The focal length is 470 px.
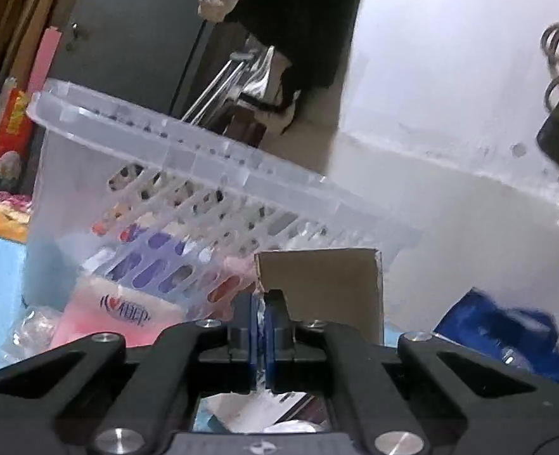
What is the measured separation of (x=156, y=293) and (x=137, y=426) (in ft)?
0.71

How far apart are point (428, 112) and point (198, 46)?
1.94 m

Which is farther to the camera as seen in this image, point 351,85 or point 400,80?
point 351,85

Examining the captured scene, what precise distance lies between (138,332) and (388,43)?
4.075 ft

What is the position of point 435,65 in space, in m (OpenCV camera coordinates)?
(0.390, -0.394, 1.080)

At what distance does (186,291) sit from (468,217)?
2.581ft

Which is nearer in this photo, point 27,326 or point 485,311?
point 27,326

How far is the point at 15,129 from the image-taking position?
214.6cm

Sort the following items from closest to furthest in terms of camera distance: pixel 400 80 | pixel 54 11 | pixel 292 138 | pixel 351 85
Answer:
pixel 400 80 < pixel 351 85 < pixel 292 138 < pixel 54 11

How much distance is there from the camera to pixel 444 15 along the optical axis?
3.539 feet

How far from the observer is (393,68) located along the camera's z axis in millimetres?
1204

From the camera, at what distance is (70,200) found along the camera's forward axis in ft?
0.76

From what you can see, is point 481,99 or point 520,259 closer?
point 520,259

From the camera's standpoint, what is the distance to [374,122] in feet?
4.04

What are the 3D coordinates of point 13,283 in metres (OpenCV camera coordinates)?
(-0.175, 0.040, 0.277)

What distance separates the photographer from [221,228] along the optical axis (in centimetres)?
26.9

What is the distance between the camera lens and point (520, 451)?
0.05 meters

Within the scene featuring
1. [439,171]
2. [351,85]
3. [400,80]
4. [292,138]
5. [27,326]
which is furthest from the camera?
[292,138]

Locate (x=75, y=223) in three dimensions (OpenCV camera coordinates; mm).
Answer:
(-108, -1, 236)

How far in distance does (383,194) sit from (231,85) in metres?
0.96

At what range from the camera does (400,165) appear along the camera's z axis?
112.3cm

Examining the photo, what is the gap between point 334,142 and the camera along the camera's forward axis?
4.437 ft

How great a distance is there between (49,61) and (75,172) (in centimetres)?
248.9
